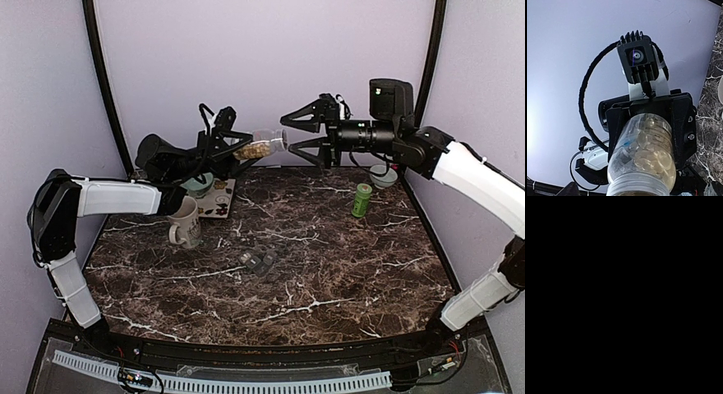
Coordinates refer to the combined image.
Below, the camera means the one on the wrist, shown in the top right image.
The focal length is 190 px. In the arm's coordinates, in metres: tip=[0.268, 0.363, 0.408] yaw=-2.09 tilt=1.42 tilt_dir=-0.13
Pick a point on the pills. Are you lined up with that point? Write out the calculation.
Pills: at (650, 149)
Where the gripper would land if it went straight down: (643, 193)
Error right in the image ~ -0.012 m, after correcting for the viewing angle (in raw pixels, the point is right of the landing spot)
Error up in the image ~ 0.032 m
Image right, in the arm's axes = (cos(yaw), sin(yaw)) = (cos(-2.09), sin(-2.09)) = (-0.496, -0.868)
Image up, in the arm's axes = (-sin(yaw), cos(yaw)) = (0.868, -0.496)
Move = error right * image right + error up * image up = -0.012 * (-0.496, -0.868) + 0.032 * (0.868, -0.496) = (0.034, -0.005) m
Goal = tip + move = (0.268, 0.363) + (0.034, -0.005) = (0.302, 0.358) m
Length of the move = sqrt(0.034**2 + (-0.005)**2) = 0.034 m
Lined up (within 0.02 m)? 0.034 >= 0.02, so no
